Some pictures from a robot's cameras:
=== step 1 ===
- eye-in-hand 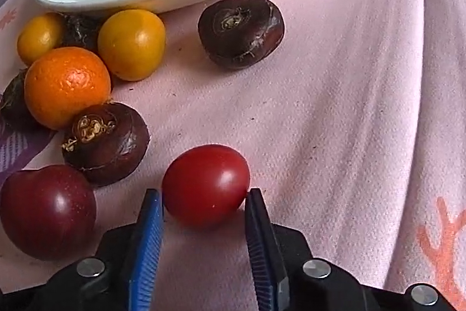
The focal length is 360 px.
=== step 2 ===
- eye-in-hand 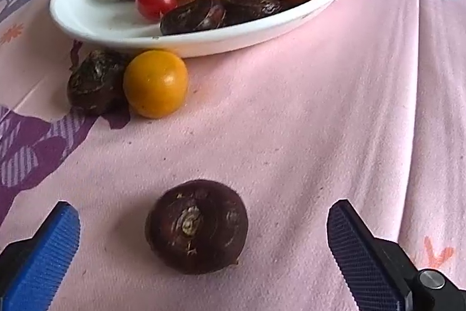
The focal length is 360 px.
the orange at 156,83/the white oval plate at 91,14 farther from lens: the white oval plate
